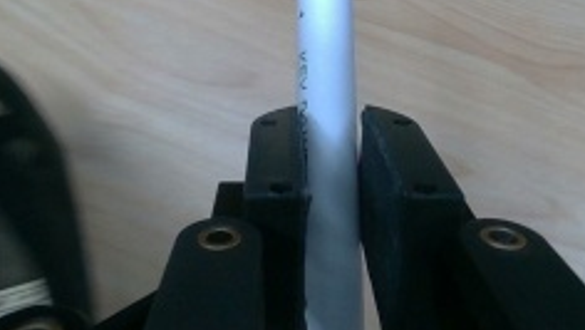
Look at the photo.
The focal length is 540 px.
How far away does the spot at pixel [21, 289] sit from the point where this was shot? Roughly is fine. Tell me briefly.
The estimated depth of the spot at pixel [21, 289] from the camera is 18 cm.

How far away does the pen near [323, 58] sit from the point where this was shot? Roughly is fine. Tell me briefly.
The estimated depth of the pen near [323, 58] from the camera is 10 cm.

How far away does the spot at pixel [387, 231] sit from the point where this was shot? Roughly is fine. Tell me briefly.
The estimated depth of the spot at pixel [387, 231] from the camera is 8 cm.

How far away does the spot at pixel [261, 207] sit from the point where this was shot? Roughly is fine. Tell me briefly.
The estimated depth of the spot at pixel [261, 207] from the camera is 8 cm.

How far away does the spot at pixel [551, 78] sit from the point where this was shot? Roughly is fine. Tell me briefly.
The estimated depth of the spot at pixel [551, 78] from the camera is 22 cm.

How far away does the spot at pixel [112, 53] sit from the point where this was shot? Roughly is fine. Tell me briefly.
The estimated depth of the spot at pixel [112, 53] from the camera is 23 cm.

